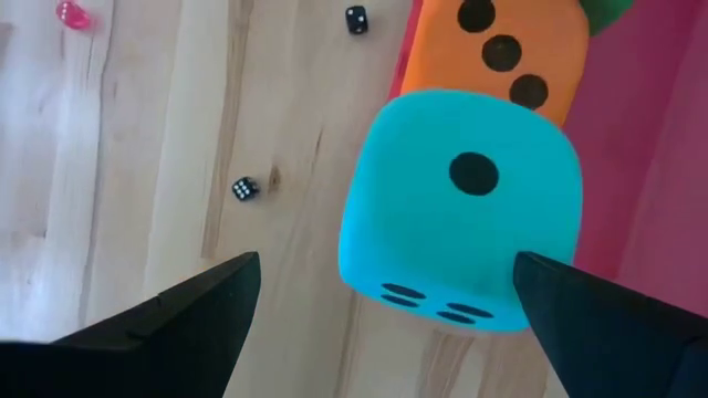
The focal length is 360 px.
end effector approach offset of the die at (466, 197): 1.1 cm
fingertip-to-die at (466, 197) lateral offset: 2.5 cm right
